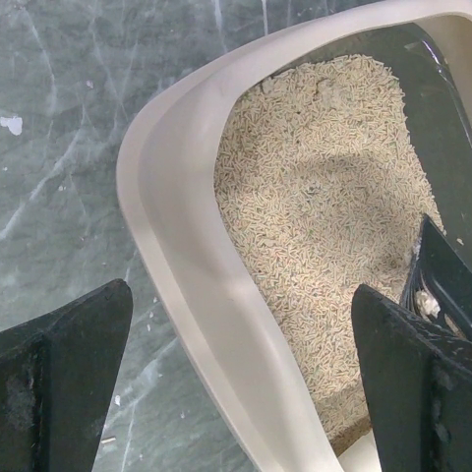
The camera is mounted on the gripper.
Query: The black slotted scoop near (444, 295): still ahead of the fingertips after they advance 3.2 centimetres in the direction they face? Write 1 for yes and 0 for no.
Result: 1
Query: Tell me the gap between the fingertips and the litter box near (425, 36). A rough figure will do. Write numbers in words.
Result: Twenty-five centimetres.
Query: Should you shift left or right to be lined up with the black slotted scoop near (444, 295)?
Result: Right.
